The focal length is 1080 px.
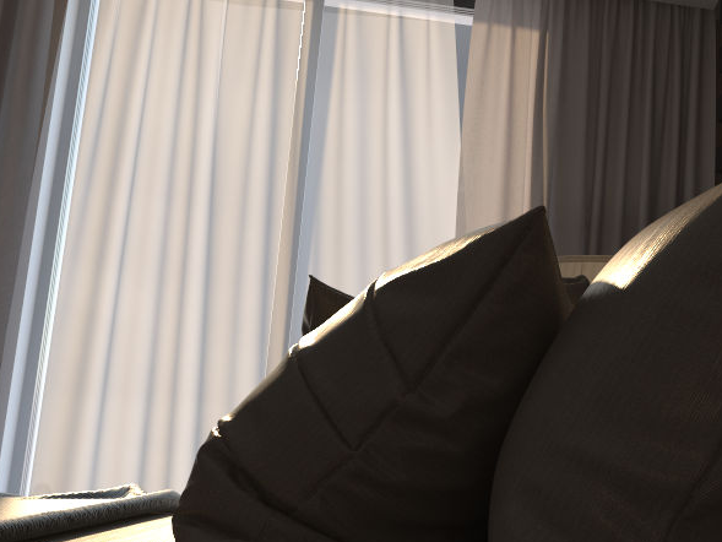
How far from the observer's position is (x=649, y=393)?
0.92 m

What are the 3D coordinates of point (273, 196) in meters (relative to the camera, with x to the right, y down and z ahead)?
(-0.30, -0.26, 3.97)

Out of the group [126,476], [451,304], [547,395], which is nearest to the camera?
[547,395]

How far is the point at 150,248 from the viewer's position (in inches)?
156

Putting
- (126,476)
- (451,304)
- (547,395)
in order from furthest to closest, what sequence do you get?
(126,476), (451,304), (547,395)

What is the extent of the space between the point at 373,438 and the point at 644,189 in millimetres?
3011

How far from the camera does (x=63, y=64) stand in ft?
13.2

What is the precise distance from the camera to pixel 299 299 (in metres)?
3.99

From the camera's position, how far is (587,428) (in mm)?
941

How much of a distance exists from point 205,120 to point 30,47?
0.61 m

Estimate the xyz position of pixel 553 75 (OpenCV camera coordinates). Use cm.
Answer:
(72, -74, 403)

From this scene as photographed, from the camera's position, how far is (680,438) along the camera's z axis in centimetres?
90

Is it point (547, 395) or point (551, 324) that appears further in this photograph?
point (551, 324)

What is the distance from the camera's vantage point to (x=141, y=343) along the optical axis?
3.92 m

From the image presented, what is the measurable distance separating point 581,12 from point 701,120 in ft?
2.08

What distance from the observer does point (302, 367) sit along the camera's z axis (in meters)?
1.24

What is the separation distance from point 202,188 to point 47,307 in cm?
65

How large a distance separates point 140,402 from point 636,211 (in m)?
1.90

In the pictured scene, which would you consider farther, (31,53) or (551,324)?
(31,53)

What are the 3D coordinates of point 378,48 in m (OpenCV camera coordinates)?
(0.06, -0.83, 4.06)

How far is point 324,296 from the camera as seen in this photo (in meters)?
1.59

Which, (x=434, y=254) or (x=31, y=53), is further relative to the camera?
(x=31, y=53)

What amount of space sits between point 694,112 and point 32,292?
8.06 ft
